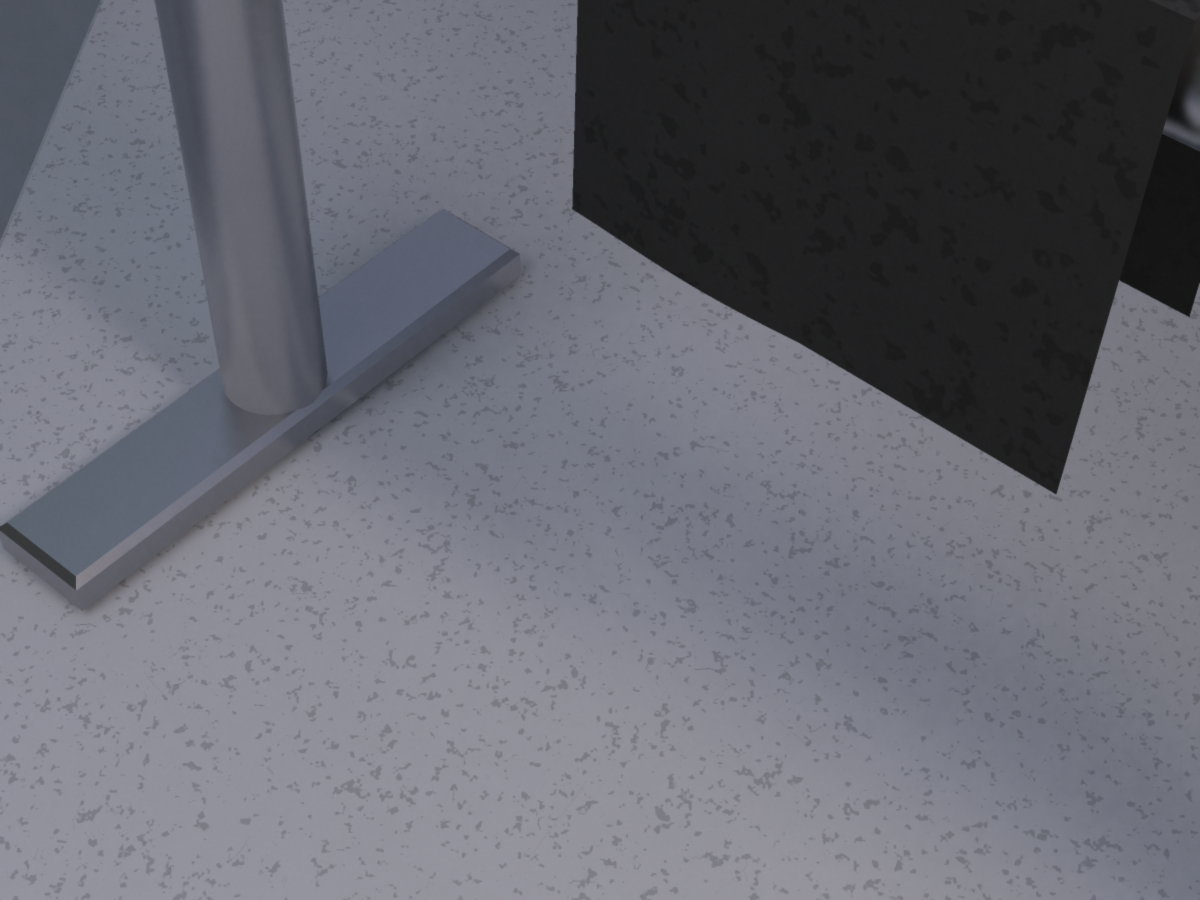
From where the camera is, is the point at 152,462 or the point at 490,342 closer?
the point at 152,462

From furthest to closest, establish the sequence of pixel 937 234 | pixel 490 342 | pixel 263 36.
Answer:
pixel 490 342
pixel 263 36
pixel 937 234

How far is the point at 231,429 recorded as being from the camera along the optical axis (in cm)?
52.6

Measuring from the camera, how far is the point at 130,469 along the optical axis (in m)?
0.516

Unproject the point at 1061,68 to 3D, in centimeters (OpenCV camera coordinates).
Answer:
(6.4, -5.3, 28.5)

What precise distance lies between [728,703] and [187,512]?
5.65 inches

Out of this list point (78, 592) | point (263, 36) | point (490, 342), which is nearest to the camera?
point (263, 36)

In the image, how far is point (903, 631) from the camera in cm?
50.0

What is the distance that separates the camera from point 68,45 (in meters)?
1.914

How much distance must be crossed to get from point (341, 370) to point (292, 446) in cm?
2.4

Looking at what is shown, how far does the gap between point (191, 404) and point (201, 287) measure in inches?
2.32

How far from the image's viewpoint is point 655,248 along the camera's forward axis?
1.198ft

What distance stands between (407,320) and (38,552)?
118 millimetres

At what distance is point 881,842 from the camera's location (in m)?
0.459

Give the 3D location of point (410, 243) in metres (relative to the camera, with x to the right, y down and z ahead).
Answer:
(-0.053, -0.058, 0.575)

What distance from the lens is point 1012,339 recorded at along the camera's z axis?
31.9 centimetres

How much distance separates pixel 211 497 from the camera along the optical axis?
1.696ft

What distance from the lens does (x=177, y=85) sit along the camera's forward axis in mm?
457

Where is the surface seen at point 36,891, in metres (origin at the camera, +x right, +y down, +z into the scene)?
(-0.123, 0.097, 0.448)

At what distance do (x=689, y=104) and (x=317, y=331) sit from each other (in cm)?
20.4

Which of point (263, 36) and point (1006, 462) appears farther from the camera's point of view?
point (263, 36)

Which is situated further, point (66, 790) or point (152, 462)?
point (152, 462)

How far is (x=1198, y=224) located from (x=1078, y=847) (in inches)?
7.14
